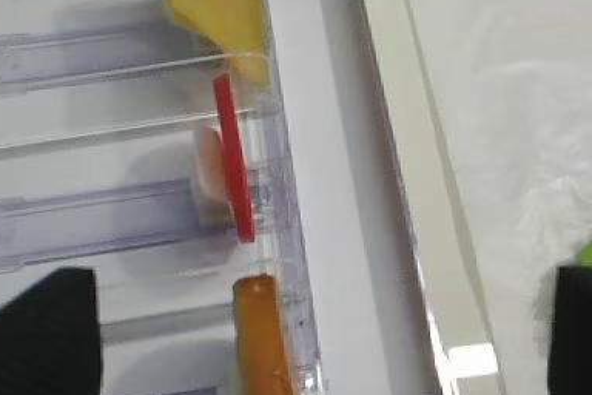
> From the tips of the fingers, how far is it to the red strip?
24.0 centimeters
